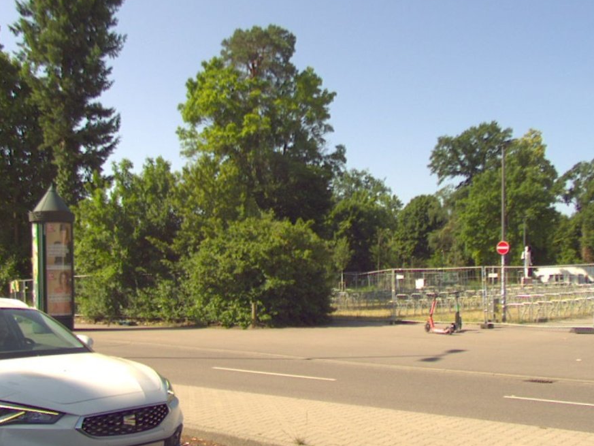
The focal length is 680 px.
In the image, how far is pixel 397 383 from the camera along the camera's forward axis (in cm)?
1162

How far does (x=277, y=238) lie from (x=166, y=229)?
5571mm

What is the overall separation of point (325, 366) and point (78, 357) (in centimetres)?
989

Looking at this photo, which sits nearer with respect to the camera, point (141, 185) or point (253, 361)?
point (253, 361)

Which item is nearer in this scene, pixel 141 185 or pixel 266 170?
pixel 141 185

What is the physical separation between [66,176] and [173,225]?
11.2 meters

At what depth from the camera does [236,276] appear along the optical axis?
24.6 meters

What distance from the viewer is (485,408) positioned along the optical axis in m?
8.89

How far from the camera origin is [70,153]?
37029 millimetres

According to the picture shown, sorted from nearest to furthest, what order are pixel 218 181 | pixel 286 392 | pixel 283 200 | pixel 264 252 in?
pixel 286 392 → pixel 264 252 → pixel 218 181 → pixel 283 200

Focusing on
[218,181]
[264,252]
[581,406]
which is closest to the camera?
[581,406]

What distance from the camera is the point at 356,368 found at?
14.2 m

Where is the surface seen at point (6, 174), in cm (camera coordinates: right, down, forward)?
(-1827, -300, 4152)

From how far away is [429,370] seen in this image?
1425 cm

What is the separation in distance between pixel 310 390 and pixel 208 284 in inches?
592

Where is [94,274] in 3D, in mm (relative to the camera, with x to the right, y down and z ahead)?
(-9968, 2441, 32607)

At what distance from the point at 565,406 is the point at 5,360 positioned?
727 centimetres

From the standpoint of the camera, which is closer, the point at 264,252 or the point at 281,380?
the point at 281,380

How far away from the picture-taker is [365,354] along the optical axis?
1675cm

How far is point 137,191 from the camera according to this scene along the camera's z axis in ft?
96.0

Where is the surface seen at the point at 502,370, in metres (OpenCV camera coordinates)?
(4.07, 2.87, 13.82)

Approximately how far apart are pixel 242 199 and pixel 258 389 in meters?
18.0

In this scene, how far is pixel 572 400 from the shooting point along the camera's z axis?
32.6ft
